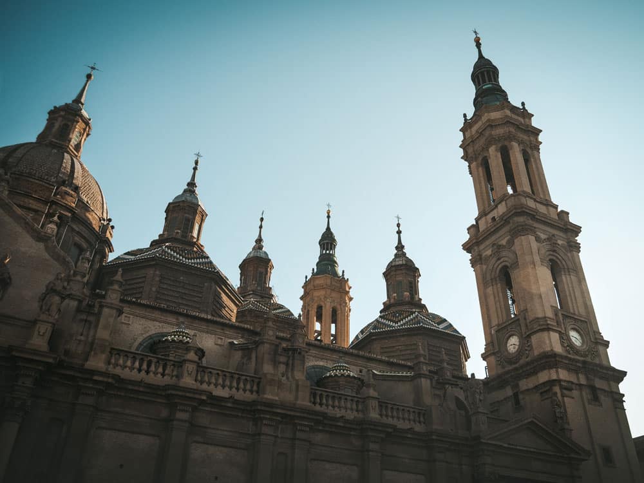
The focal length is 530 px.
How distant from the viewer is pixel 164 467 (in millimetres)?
15734

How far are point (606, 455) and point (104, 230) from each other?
100 feet

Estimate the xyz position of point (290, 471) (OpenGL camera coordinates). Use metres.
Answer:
(-1.02, -7.54, -17.39)

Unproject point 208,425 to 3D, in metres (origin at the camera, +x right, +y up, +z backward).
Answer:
(-3.66, -5.92, -17.11)

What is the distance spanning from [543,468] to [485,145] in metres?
23.6

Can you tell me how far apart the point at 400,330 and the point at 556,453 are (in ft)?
44.7

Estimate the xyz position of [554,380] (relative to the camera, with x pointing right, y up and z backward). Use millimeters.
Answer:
(12078, -7220, -27641)

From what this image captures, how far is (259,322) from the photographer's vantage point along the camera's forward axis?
3728cm

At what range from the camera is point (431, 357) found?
3466 centimetres

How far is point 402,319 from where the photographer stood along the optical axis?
37219mm

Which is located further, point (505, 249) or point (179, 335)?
point (505, 249)

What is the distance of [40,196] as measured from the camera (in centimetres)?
3027

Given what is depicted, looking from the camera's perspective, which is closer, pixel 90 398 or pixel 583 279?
pixel 90 398

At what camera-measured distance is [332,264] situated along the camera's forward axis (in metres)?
57.6

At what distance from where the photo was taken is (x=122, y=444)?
1579 cm

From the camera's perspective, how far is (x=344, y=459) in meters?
18.5

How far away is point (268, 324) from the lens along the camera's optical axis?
20469 millimetres

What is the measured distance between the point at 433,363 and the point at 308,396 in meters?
16.9

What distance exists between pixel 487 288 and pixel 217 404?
22.7m

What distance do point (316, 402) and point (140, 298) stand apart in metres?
13.1

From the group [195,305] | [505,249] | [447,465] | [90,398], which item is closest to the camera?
[90,398]

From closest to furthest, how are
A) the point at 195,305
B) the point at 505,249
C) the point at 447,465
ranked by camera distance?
1. the point at 447,465
2. the point at 195,305
3. the point at 505,249

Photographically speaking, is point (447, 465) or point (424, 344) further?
point (424, 344)
